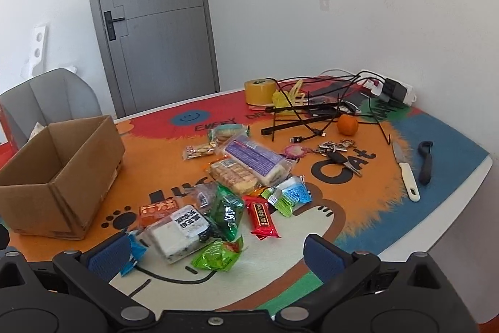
Looking at the purple-labelled pack at column 254, row 157 and the red bar at column 263, row 217, what sits nearer the lens is the red bar.
The actual distance between the green crinkly bag at column 217, row 256 and the red bar at column 263, row 217 is close to 0.078 meters.
A gripper closing on the green crinkly bag at column 217, row 256 needs an opening of about 0.031 meters.
